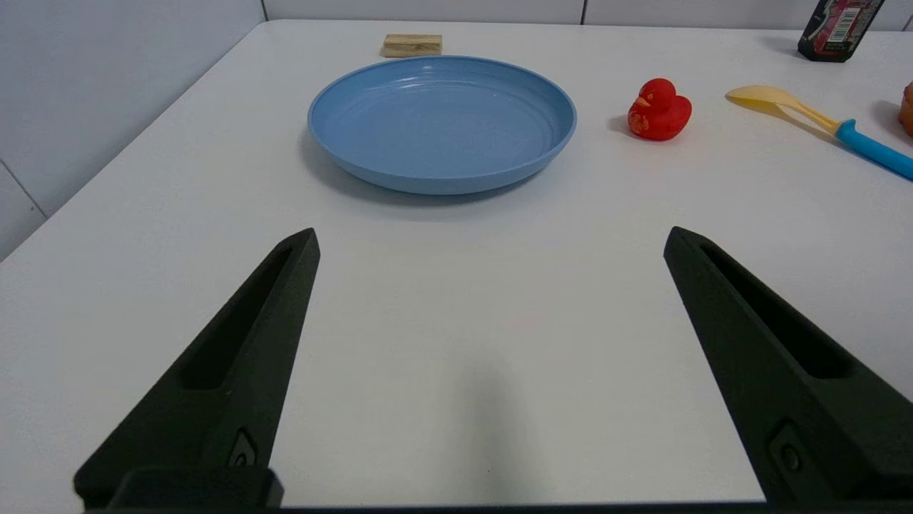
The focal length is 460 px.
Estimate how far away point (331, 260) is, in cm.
26.4
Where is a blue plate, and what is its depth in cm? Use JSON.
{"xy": [439, 123], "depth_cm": 37.1}
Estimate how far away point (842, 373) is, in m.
0.075
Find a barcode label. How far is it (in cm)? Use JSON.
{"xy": [844, 33], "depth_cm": 47.3}
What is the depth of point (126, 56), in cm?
36.2
